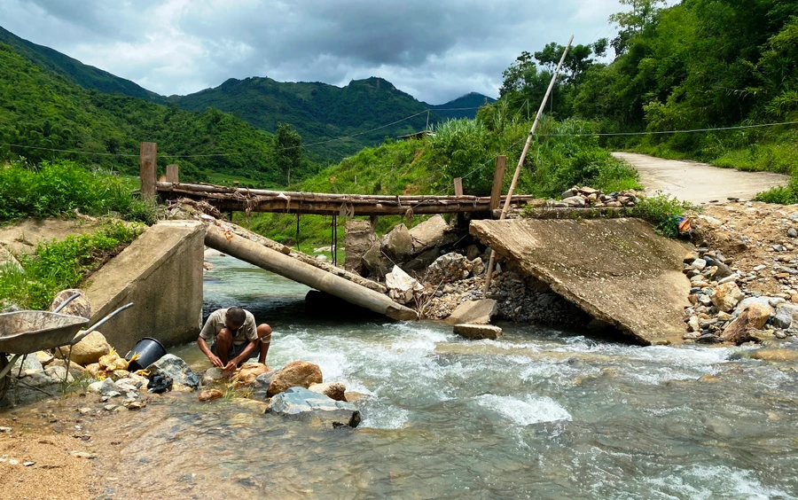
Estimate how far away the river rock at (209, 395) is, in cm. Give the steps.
Edges: (197, 397), (223, 392)
True size ≈ 25.9 cm
Apparent size = √((223 - 197)² + (397 - 392)²) = 26 px
Focal length ≈ 540 px
Distance = focal length · true size / apparent size = 540 · 25.9 / 26 = 537.9 cm
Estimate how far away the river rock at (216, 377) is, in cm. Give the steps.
Edges: (201, 381), (231, 373)
True size ≈ 36.3 cm
Apparent size = √((231 - 201)² + (381 - 373)²) = 31 px
Distance = focal length · true size / apparent size = 540 · 36.3 / 31 = 632.3 cm
